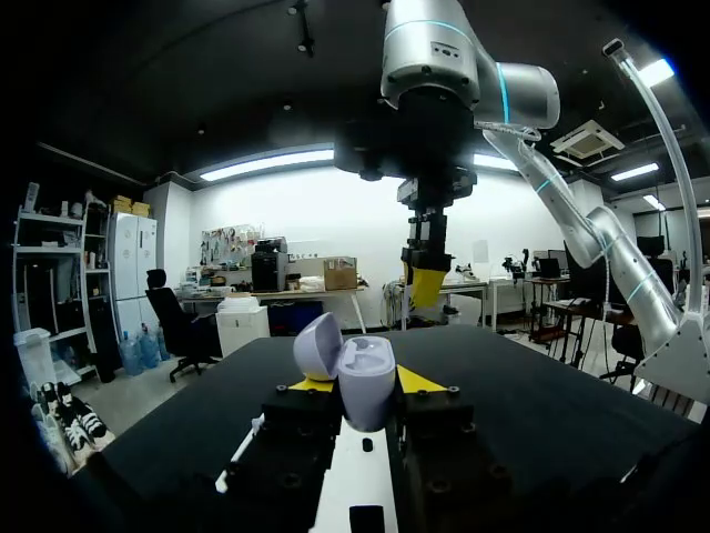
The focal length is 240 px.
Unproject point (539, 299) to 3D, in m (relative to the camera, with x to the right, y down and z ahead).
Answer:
(2.361, 0.274, 2.666)

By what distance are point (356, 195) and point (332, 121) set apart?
1.143m

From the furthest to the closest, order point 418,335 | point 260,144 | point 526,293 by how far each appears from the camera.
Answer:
point 526,293 → point 260,144 → point 418,335

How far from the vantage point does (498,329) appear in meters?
2.982

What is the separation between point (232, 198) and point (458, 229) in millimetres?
3453

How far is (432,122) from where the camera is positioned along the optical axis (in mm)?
142

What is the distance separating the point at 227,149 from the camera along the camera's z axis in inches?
100.00

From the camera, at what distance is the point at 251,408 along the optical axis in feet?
0.893

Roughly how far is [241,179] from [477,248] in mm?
3602

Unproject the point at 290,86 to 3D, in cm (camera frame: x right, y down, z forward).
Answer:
(-100.3, -238.9, 201.9)

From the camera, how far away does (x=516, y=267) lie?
2600 millimetres

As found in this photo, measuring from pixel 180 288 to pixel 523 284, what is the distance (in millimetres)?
5015

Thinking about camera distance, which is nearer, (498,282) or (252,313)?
(252,313)

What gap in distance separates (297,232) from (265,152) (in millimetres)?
1266

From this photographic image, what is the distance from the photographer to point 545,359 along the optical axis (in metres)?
0.349

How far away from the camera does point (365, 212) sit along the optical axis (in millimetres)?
3099

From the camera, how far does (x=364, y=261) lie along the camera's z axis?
121.59 inches

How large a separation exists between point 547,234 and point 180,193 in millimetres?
6242

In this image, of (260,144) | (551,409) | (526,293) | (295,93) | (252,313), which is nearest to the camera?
(551,409)

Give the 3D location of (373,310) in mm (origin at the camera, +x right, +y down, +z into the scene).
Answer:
(25, 407, 3101)

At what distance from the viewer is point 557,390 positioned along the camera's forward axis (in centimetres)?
23.8

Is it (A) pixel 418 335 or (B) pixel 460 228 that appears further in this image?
(B) pixel 460 228

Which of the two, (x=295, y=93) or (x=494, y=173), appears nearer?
(x=295, y=93)
